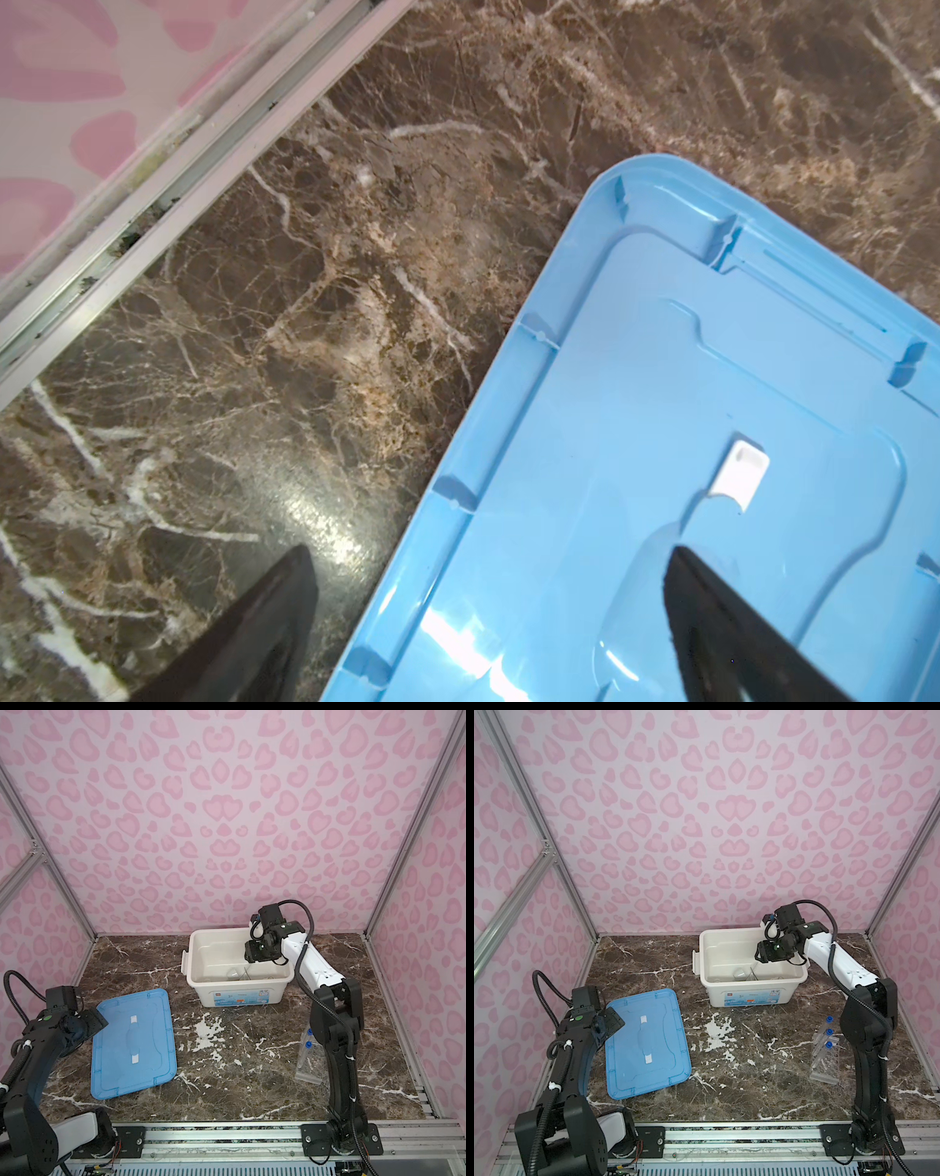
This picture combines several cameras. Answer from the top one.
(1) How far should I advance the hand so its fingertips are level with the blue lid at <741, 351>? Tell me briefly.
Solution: About 10.6 cm, forward only.
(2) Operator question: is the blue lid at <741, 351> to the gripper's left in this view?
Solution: No.
